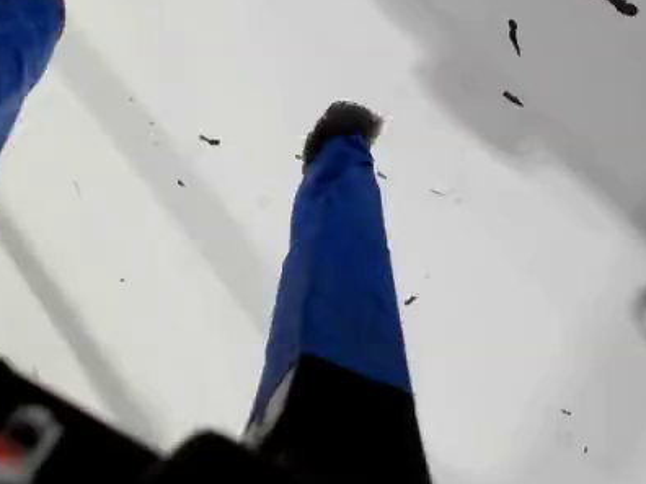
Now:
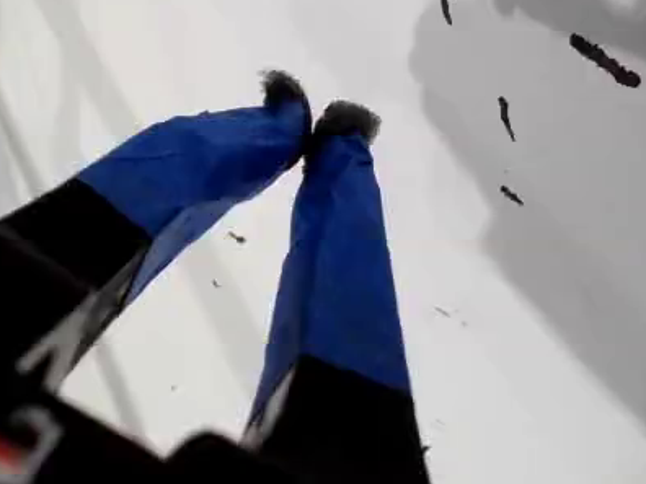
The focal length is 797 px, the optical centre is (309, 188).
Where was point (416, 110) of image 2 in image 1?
[427, 27]
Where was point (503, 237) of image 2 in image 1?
[502, 132]
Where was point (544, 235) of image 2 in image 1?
[539, 129]
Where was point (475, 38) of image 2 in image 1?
out of view
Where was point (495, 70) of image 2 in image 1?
out of view
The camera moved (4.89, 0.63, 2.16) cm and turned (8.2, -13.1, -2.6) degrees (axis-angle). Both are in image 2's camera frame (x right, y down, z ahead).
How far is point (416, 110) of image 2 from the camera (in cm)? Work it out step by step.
In image 1: (427, 27)
Lens distortion: small
Without the rotation = (427, 27) rotated by (-8.2, 13.1, 2.6) degrees = (624, 147)
Parallax in x = 624 - 416 = 208 px
Pixels from centre = 624 - 309 = 315 px
Depth = (focal length * move right - pixels from centre * move ahead) / parallax = (797 * 4.89 - 315 * 2.16) / 208 = (3897.33 - 680.4) / 208 = 3216.93 / 208 = 15.5 cm
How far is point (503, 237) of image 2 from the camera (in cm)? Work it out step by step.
In image 1: (502, 132)
Lens distortion: small
Without the rotation = (502, 132) rotated by (-8.2, 13.1, 2.6) degrees = (711, 261)
Parallax in x = 711 - 503 = 208 px
Pixels from centre = 711 - 309 = 402 px
Depth = (focal length * move right - pixels from centre * move ahead) / parallax = (797 * 4.89 - 402 * 2.16) / 208 = (3897.33 - 868.32) / 208 = 3029.01 / 208 = 14.6 cm
